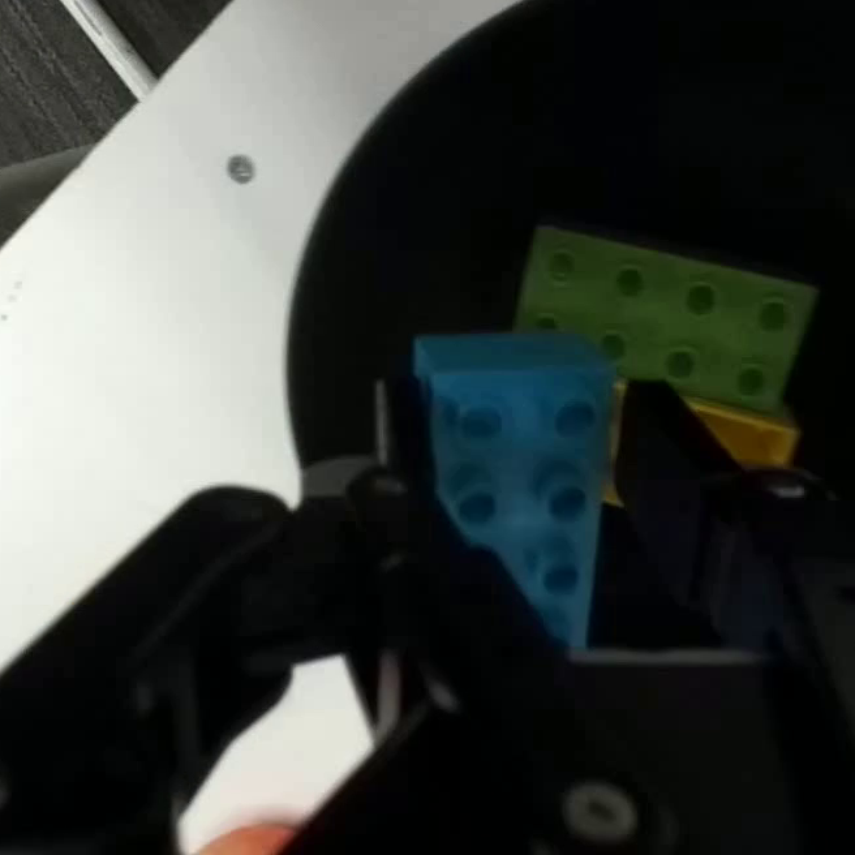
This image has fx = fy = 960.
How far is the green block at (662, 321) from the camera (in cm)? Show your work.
Real span ~ 6.4 cm
Endpoints: (522, 286), (796, 355)
Span in the image = sqrt((796 - 522)**2 + (355 - 286)**2) = 283 px
Distance = focal length * real span / span in the image = 960 * 6.4 / 283 = 21.7 cm
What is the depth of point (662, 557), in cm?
15.0
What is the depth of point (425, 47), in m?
0.244
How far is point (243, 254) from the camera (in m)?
0.277
